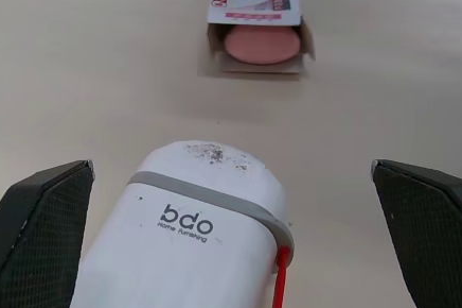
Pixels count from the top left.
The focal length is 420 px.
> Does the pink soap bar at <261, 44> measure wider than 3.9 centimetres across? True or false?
False
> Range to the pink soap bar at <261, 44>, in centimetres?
26.7
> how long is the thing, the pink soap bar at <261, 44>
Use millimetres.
48
